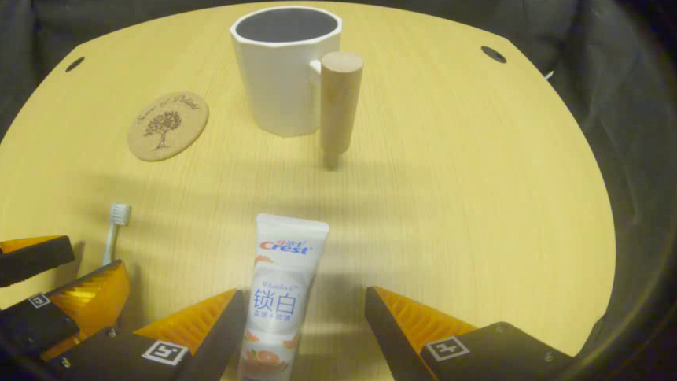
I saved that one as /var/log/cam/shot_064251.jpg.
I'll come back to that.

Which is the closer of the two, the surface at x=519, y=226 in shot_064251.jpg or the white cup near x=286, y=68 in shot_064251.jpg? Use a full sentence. Of the white cup near x=286, y=68 in shot_064251.jpg and the surface at x=519, y=226 in shot_064251.jpg, the one nearer the lens is the white cup near x=286, y=68 in shot_064251.jpg.
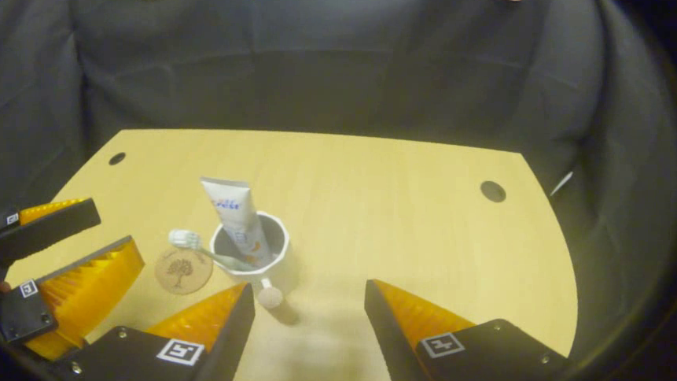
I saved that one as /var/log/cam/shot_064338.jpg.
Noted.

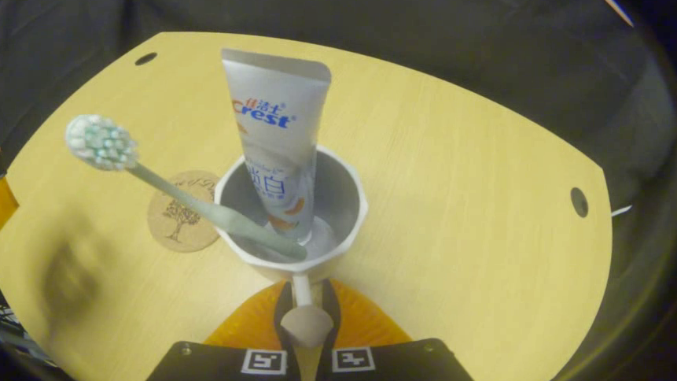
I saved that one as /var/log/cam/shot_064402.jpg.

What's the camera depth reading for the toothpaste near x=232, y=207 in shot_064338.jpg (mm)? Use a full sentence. From the look of it, the toothpaste near x=232, y=207 in shot_064338.jpg is 201 millimetres from the camera.
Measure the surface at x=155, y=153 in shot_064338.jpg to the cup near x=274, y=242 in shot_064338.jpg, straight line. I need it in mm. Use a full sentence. The real-world distance between the surface at x=155, y=153 in shot_064338.jpg and the cup near x=274, y=242 in shot_064338.jpg is approximately 468 millimetres.
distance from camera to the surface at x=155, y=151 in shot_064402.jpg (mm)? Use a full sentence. The depth at the surface at x=155, y=151 in shot_064402.jpg is 260 millimetres.
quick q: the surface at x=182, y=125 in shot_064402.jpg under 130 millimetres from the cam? no
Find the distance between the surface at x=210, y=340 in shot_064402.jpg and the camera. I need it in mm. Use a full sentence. The z-distance from the camera to the surface at x=210, y=340 in shot_064402.jpg is 74 millimetres.
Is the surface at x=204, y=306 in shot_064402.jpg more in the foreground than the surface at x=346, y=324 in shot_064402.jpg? no
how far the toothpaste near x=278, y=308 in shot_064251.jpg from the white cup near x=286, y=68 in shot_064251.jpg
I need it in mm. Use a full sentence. A straight line from the toothpaste near x=278, y=308 in shot_064251.jpg to the white cup near x=286, y=68 in shot_064251.jpg would be 170 millimetres long.
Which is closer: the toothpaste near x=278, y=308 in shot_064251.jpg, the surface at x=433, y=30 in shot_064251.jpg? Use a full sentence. For the toothpaste near x=278, y=308 in shot_064251.jpg versus the surface at x=433, y=30 in shot_064251.jpg, closer to the camera is the toothpaste near x=278, y=308 in shot_064251.jpg.
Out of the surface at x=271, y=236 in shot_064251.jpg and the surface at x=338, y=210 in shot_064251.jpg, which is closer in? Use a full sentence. In the comparison between the surface at x=271, y=236 in shot_064251.jpg and the surface at x=338, y=210 in shot_064251.jpg, the closer to the camera is the surface at x=271, y=236 in shot_064251.jpg.
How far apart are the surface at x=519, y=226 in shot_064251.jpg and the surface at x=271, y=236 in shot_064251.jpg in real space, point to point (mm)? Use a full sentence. The distance separating the surface at x=519, y=226 in shot_064251.jpg and the surface at x=271, y=236 in shot_064251.jpg is roughly 229 millimetres.
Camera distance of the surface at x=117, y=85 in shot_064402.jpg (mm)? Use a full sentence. The distance between the camera and the surface at x=117, y=85 in shot_064402.jpg comes out to 333 millimetres.
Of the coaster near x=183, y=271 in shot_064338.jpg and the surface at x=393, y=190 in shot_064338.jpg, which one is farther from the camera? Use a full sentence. When the surface at x=393, y=190 in shot_064338.jpg and the coaster near x=183, y=271 in shot_064338.jpg are compared by camera distance, the farther is the surface at x=393, y=190 in shot_064338.jpg.
